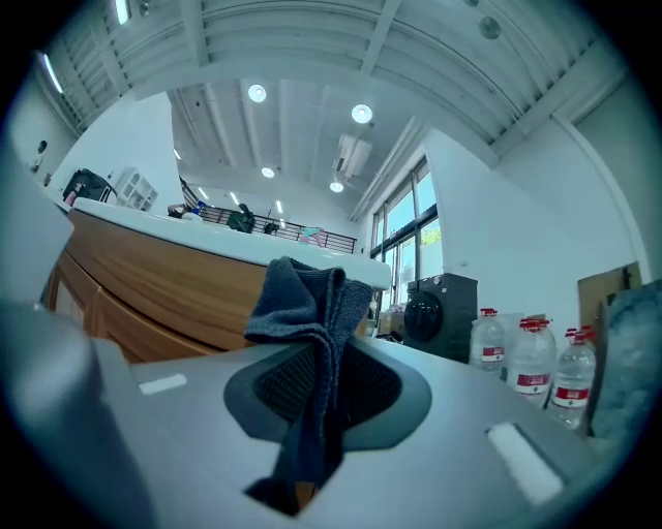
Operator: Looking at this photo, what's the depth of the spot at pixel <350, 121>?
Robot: About 3.842 m from the camera.
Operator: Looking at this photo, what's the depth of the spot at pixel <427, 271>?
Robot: About 2.894 m from the camera.
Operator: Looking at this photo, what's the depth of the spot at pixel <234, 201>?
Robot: About 6.485 m from the camera.
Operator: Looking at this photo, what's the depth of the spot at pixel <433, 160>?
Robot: About 2.683 m from the camera.
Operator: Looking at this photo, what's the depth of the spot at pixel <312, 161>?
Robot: About 5.806 m from the camera.
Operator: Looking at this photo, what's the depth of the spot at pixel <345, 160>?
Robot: About 4.911 m from the camera.
